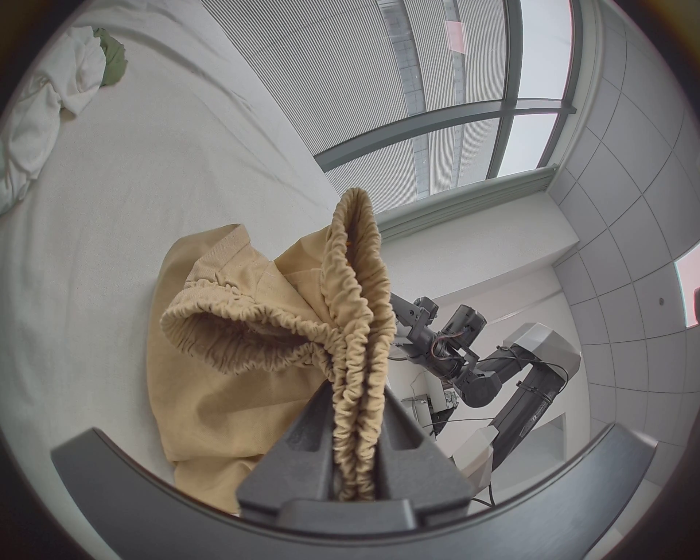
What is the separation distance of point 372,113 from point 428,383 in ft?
8.470

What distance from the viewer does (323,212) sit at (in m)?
0.844

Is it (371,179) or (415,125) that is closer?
(415,125)

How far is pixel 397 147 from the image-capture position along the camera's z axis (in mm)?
1162

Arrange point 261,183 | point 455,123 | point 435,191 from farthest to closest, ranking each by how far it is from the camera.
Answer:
point 435,191 > point 455,123 > point 261,183

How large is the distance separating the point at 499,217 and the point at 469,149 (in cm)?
91.6

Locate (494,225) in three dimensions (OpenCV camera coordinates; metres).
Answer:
(1.597, -0.598, 1.704)

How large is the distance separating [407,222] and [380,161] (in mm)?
706

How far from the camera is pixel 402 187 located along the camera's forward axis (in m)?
1.537

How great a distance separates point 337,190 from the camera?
1.441 meters

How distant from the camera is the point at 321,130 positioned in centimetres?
103.1

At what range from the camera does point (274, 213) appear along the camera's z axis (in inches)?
16.92

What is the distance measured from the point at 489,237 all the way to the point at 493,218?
0.824ft

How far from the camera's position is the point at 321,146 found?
1145 mm

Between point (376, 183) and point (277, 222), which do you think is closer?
point (277, 222)

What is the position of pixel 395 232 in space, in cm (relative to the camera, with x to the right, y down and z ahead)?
(47.5, -49.0, 189.4)

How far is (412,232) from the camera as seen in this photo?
193.7cm

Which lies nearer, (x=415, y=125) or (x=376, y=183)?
(x=415, y=125)

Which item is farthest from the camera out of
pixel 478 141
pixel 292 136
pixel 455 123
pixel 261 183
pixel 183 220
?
pixel 478 141

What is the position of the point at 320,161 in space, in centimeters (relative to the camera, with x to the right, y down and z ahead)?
(-20.0, -82.9, 117.6)

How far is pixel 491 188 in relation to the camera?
4.985 feet

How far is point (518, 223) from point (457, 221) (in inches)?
30.10

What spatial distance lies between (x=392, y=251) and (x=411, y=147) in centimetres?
104.9
